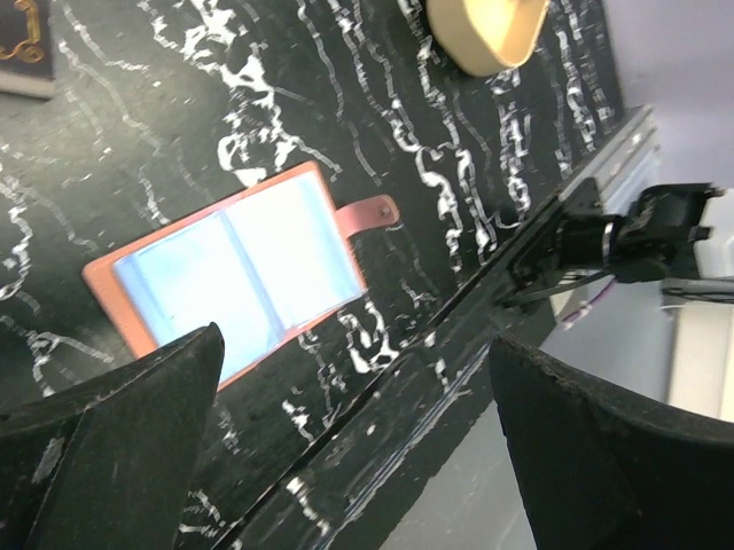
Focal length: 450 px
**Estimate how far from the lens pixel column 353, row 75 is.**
I'd estimate 0.332 metres.

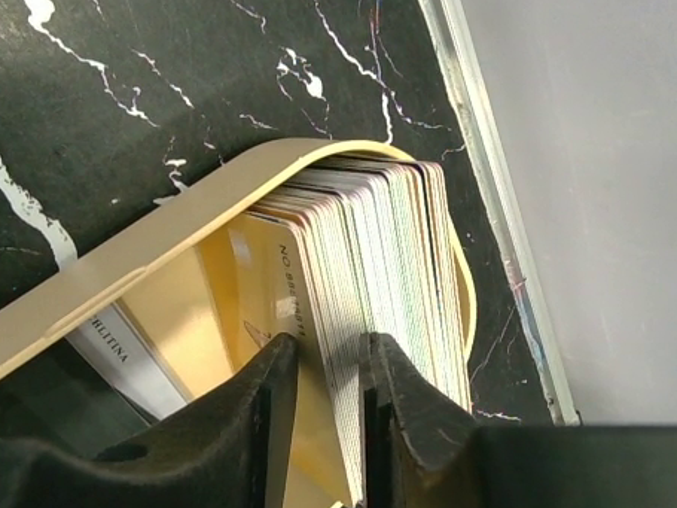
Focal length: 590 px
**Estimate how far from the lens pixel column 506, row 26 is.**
I'd estimate 0.249 metres.

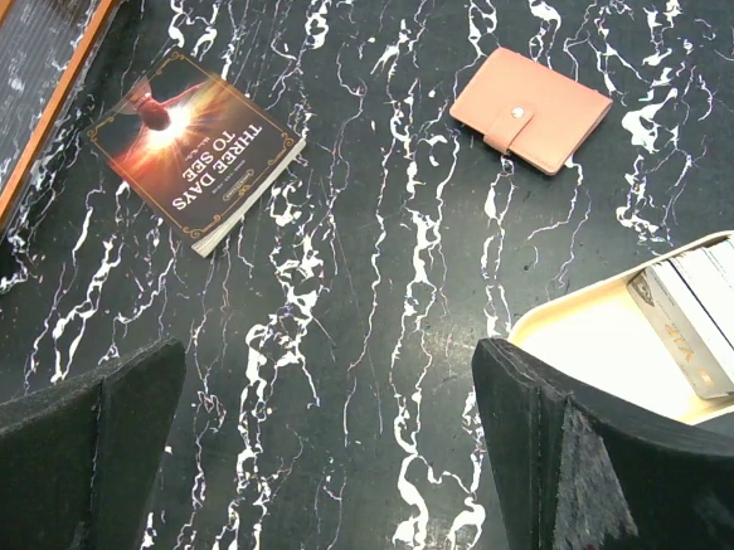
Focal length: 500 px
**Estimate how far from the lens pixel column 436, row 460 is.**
I'd estimate 0.363 metres.

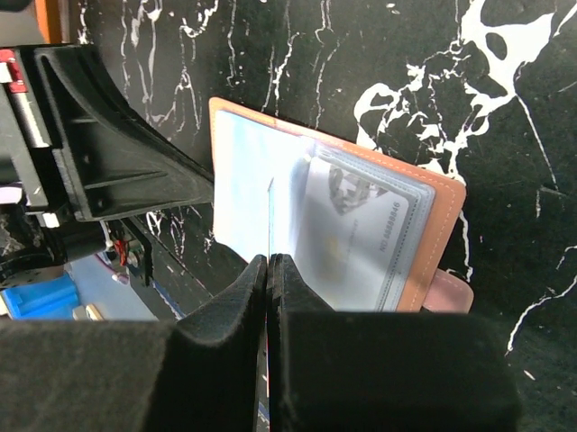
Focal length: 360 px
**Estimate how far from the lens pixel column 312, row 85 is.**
I'd estimate 0.171 metres.

